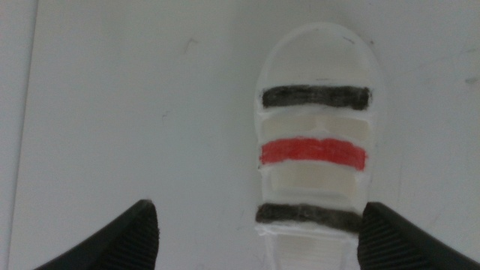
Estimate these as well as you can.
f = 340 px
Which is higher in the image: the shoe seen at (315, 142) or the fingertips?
the shoe seen at (315, 142)
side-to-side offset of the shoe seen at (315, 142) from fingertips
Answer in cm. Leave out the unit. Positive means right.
2.1
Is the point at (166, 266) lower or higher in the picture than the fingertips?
lower
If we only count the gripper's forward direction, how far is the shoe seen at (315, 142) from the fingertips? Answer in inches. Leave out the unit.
0.5
